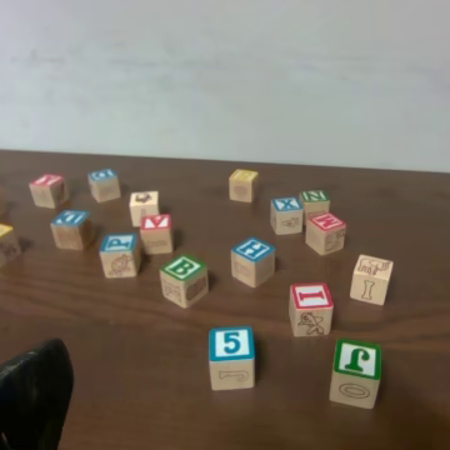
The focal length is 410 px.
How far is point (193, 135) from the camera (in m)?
0.611
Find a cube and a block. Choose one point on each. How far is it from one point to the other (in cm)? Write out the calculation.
Cube: at (253, 254), depth ≈ 36.5 cm
Block: at (230, 351), depth ≈ 26.9 cm
Difference in the image plane ≈ 5.9 cm
Depth difference = 36.5 - 26.9 = 9.6 cm
Distance = √(difference in the image plane² + depth difference²) = √(5.9² + 9.6²) = 11.3 cm
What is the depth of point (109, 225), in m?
0.463
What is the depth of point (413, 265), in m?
0.404
